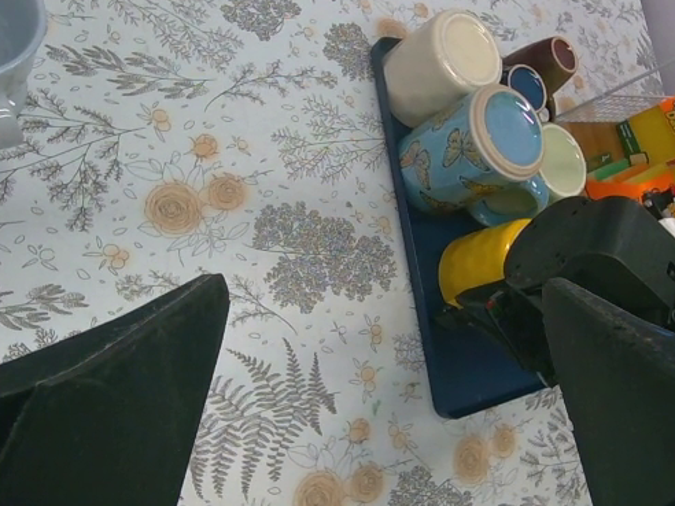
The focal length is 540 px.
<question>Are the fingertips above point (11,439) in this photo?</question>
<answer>Yes.</answer>
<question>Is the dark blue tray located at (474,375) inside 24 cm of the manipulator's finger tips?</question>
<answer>No</answer>
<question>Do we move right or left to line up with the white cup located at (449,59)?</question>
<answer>It's right for the white cup located at (449,59).</answer>
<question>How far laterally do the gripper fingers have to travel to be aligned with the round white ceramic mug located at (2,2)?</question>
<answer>From here, 21.3 cm to the left.</answer>
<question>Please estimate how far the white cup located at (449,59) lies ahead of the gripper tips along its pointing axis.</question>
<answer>Something like 31.4 cm.</answer>
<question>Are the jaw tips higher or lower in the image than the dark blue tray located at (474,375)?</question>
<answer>The jaw tips are higher in the image.</answer>
